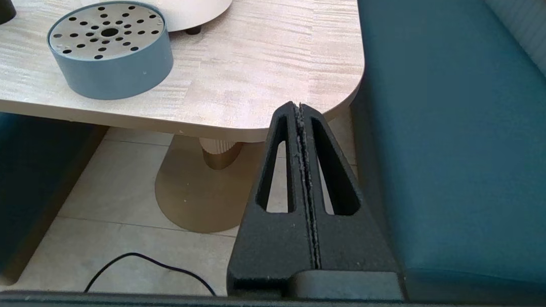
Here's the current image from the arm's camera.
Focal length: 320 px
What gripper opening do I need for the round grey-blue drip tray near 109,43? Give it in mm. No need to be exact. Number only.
110
